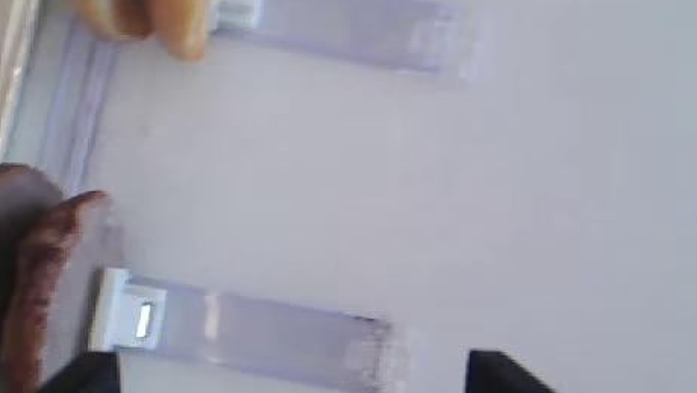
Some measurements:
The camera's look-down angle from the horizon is 81 deg.
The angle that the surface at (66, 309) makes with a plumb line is 3 deg.
